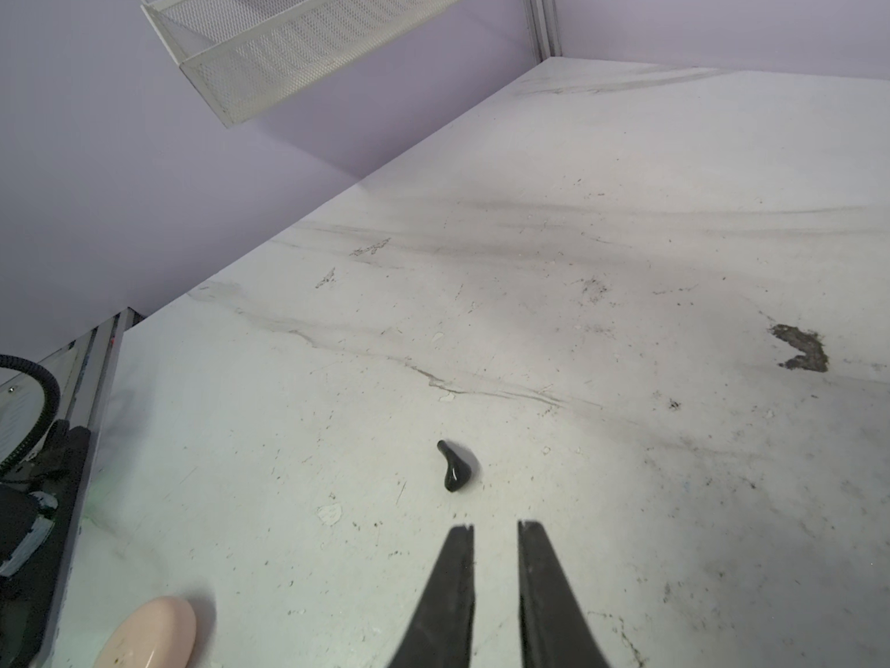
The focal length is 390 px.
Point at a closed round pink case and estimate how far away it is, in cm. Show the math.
Position in the image: (145, 637)
Endpoints: (110, 637), (197, 637)
Size in the image = 197 - 110 = 87 px
Physical size ≈ 4.4 cm
Distance from the camera = focal length × physical size / size in the image = 390 × 4.4 / 87 = 19.7 cm
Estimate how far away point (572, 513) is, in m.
0.192
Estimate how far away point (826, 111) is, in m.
0.326
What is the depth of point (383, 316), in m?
0.339
